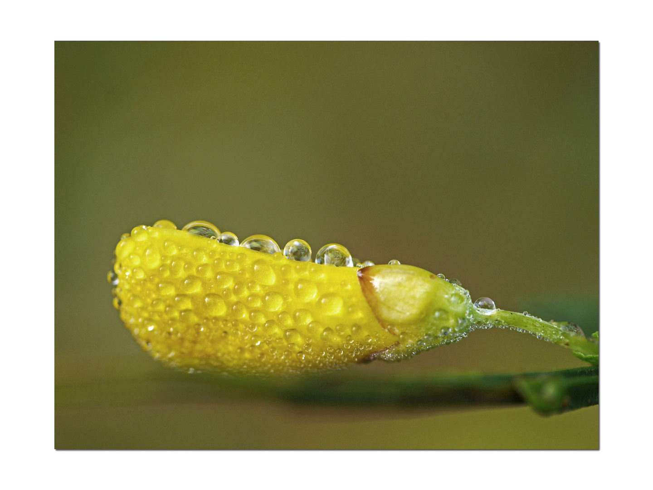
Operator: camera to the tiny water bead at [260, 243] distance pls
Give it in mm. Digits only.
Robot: 36
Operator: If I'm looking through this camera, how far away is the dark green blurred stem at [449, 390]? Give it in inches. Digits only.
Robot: 1.3
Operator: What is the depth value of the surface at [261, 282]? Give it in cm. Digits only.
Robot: 3.4
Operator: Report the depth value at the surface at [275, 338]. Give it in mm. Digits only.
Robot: 35
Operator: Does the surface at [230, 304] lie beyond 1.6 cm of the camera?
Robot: yes
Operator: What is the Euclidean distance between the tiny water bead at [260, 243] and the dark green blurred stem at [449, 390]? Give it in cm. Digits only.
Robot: 1.2
